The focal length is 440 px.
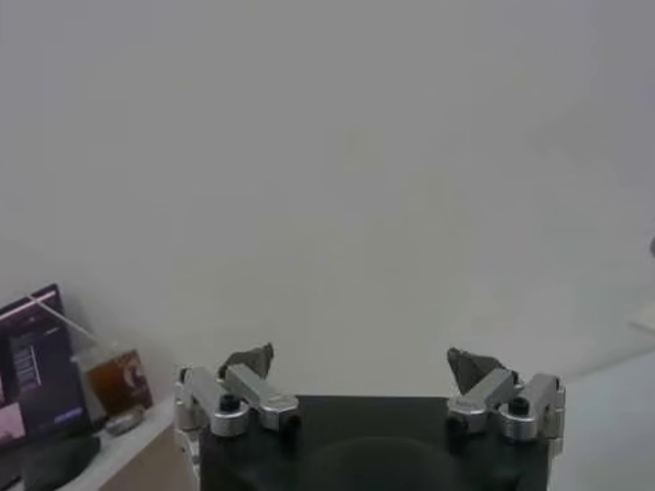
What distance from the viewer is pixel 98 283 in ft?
2.546

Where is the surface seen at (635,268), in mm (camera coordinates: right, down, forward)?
(440, 33, 604)

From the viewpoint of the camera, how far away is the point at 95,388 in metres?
0.675

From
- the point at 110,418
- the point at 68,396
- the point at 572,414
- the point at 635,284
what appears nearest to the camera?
the point at 572,414

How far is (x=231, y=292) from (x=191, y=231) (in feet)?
0.394

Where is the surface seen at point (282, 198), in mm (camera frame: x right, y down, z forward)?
(-70, -74, 694)

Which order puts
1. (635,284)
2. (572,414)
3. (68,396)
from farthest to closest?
1. (68,396)
2. (635,284)
3. (572,414)

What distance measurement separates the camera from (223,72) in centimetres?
69.4

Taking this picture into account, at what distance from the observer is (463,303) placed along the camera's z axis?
0.655 metres

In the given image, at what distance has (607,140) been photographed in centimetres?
59.4

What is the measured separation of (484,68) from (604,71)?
0.529 feet

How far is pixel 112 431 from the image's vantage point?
0.608 metres

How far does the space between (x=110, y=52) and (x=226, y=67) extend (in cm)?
20.4

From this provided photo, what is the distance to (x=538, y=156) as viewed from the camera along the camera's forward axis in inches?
24.17

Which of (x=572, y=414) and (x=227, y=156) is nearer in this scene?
(x=572, y=414)

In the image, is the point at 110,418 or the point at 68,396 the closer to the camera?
the point at 110,418

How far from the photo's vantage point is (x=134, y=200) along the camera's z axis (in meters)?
0.746

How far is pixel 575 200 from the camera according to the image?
610 millimetres

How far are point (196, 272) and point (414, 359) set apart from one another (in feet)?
1.247

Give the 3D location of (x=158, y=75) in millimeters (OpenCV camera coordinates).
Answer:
(-272, -273, 715)

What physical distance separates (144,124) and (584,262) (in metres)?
0.715

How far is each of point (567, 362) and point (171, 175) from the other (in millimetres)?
682
